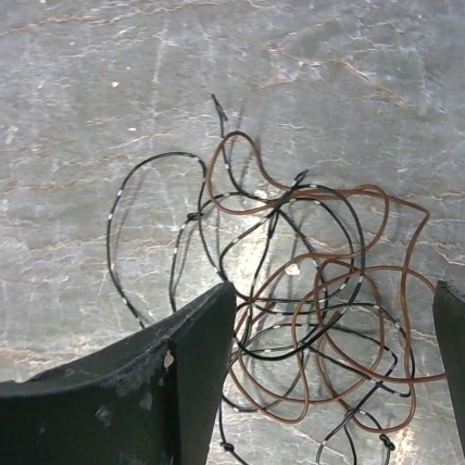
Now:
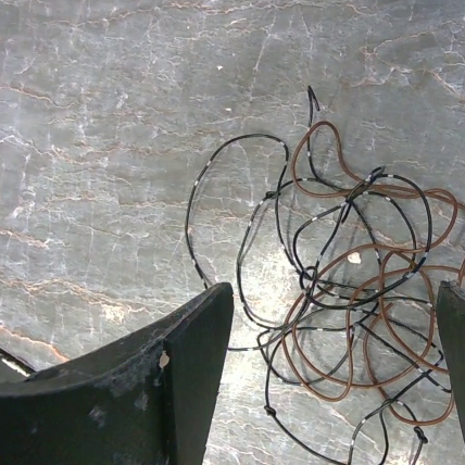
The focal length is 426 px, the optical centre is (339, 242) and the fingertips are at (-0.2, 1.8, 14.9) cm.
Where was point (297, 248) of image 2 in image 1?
[230, 268]
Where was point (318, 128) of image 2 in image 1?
[232, 138]
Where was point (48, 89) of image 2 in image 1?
out of view
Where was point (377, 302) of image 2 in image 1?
[323, 312]
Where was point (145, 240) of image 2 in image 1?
[65, 284]
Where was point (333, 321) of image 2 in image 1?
[282, 339]
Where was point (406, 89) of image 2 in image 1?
[319, 83]
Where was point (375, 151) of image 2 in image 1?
[296, 154]
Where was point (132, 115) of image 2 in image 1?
[25, 149]
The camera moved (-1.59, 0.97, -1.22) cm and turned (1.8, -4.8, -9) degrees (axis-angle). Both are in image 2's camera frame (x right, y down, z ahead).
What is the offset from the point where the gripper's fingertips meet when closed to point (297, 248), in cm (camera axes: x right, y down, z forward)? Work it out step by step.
Same point in image 1: (230, 268)
Lens distortion: small
Without the rotation = (230, 268) rotated by (-1.8, 4.8, 9) degrees = (263, 266)
Disparity in x = 263 - 297 = -34 px
Pixels from centre = 263 - 339 = -76 px
Depth = (focal length * move right - pixels from centre * move ahead) / disparity = (426 * (-1.59) - (-76) * (-1.22)) / (-34) = (-677.34 - 92.72) / (-34) = -770.06 / (-34) = 22.6 cm
Right of the camera = (x - centre x) * depth / focal length = (297 - 339) * 22.6 / 426 = -2.2 cm
Down from the camera = (y - centre y) * depth / focal length = (248 - 242) * 22.6 / 426 = 0.3 cm
From the fingertips = (right, down, depth) - fingertips = (-2.2, 0.3, 22.6) - (-0.2, 1.8, 14.9) = (-2.0, -1.5, 7.7) cm
Between the fingers? no
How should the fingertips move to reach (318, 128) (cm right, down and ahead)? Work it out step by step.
Same point in image 1: (232, 138)
Lens distortion: small
Without the rotation = (232, 138) rotated by (-1.8, 4.8, 9) degrees = (286, 141)
Disparity in x = 286 - 318 = -32 px
Pixels from centre = 286 - 339 = -53 px
Depth = (focal length * move right - pixels from centre * move ahead) / disparity = (426 * (-1.59) - (-53) * (-1.22)) / (-32) = (-677.34 - 64.66) / (-32) = -742 / (-32) = 23.2 cm
Right of the camera = (x - centre x) * depth / focal length = (318 - 339) * 23.2 / 426 = -1.1 cm
Down from the camera = (y - centre y) * depth / focal length = (128 - 242) * 23.2 / 426 = -6.2 cm
From the fingertips = (right, down, depth) - fingertips = (-1.1, -6.2, 23.2) - (-0.2, 1.8, 14.9) = (-0.9, -8.0, 8.3) cm
Between the fingers? no
